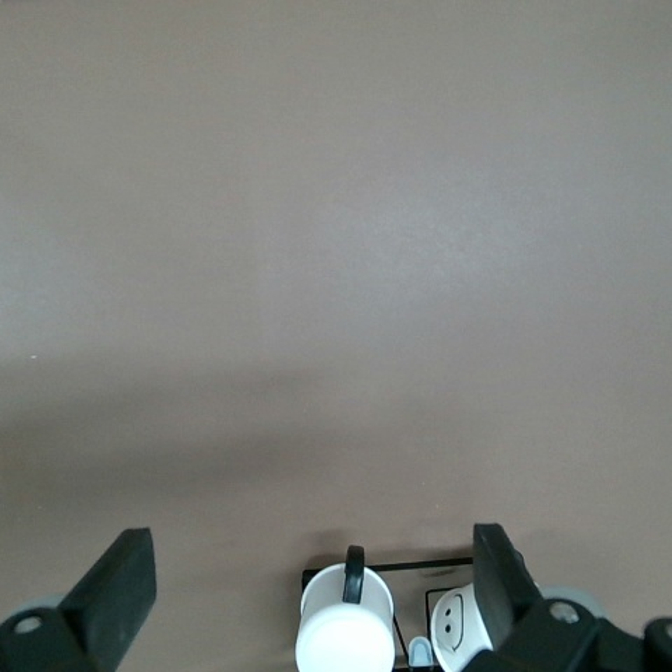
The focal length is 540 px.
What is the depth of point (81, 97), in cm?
56.6
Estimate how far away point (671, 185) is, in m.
0.577
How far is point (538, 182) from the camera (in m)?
0.577
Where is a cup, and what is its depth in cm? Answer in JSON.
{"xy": [345, 636], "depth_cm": 46.3}
